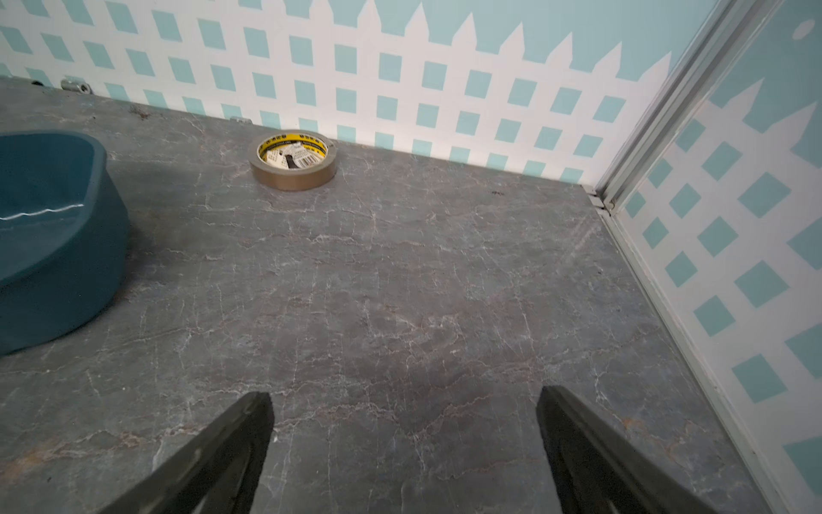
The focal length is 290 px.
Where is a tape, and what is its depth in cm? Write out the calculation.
Location: (298, 179)
Endpoints: (249, 160), (335, 160)
Size in the image = 335 - 249 = 86 px
Physical size ~ 9.4 cm
Distance = focal length * physical size / size in the image = 290 * 9.4 / 86 = 31.7 cm
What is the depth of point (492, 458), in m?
0.178
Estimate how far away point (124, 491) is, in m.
0.145
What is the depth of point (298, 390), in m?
0.189
